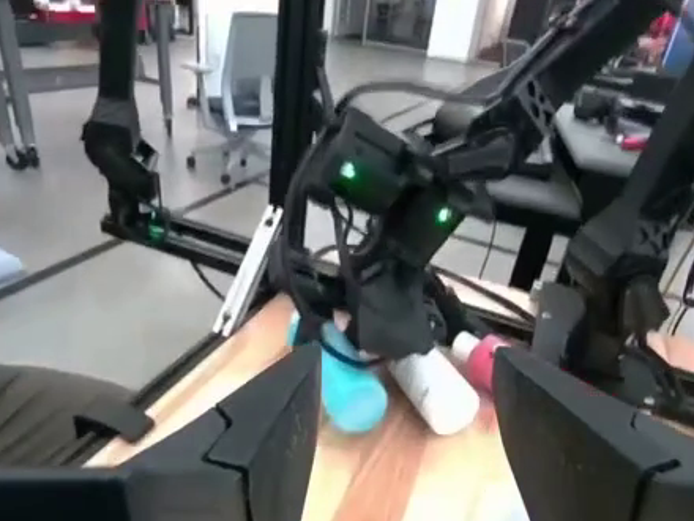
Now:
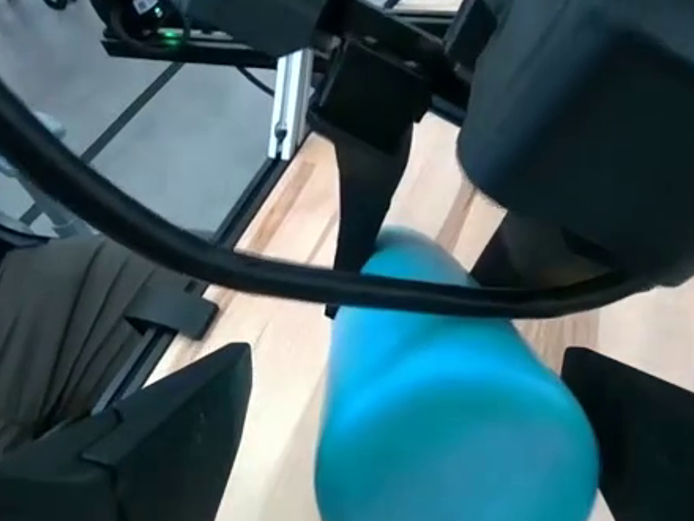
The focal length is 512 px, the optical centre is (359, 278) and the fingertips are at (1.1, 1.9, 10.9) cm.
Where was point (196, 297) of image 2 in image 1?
[139, 411]
